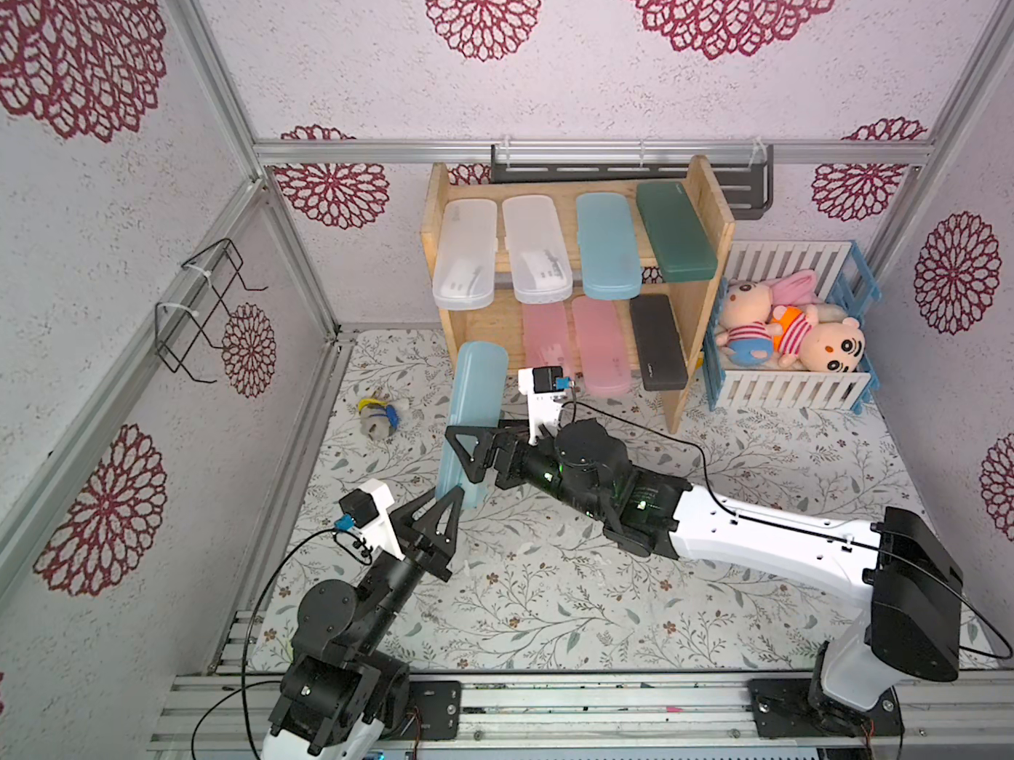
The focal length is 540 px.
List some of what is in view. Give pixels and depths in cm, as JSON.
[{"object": "black pencil case", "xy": [660, 350], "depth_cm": 89.6}, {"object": "small toy figure", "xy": [378, 420], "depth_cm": 101.8}]
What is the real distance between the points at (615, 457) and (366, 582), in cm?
32.9
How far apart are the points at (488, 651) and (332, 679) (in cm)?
29.5
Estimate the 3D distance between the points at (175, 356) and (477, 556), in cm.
53.2
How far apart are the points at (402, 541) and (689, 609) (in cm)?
48.1
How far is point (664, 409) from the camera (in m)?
1.091
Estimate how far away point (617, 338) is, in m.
0.913
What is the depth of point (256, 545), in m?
0.964
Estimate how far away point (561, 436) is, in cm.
54.9
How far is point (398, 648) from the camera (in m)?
0.811
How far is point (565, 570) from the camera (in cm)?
89.1
